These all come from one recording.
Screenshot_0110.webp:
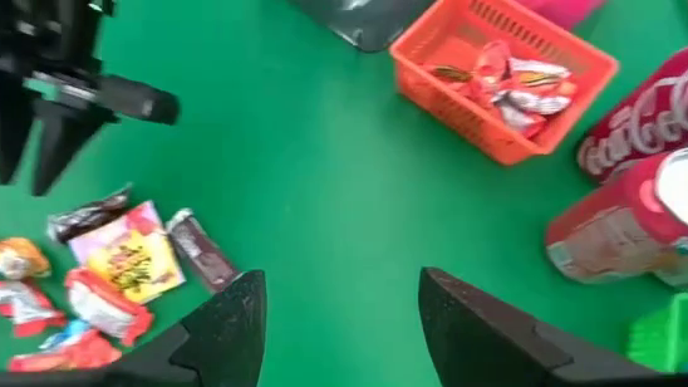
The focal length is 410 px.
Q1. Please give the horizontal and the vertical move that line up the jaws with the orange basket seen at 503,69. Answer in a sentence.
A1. For a straight-on approach to the orange basket seen at 503,69, shift the end effector 16.1 centimetres to the right and 5.8 centimetres up.

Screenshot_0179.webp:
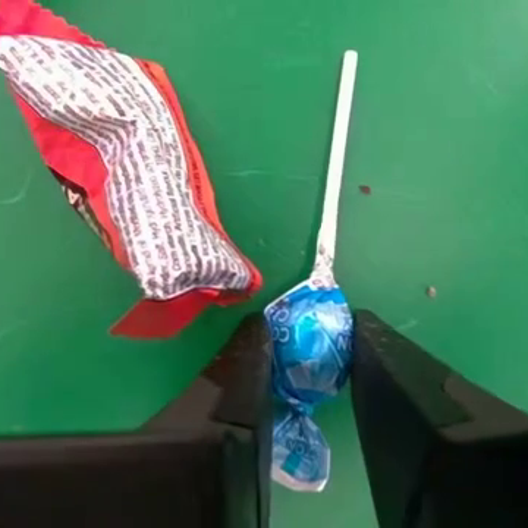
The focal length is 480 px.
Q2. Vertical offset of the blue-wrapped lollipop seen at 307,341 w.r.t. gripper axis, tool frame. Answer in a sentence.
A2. The tool-frame vertical offset from the gripper line to the blue-wrapped lollipop seen at 307,341 comes out to 0.8 centimetres up.

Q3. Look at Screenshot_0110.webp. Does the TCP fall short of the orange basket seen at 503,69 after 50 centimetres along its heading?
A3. Nope

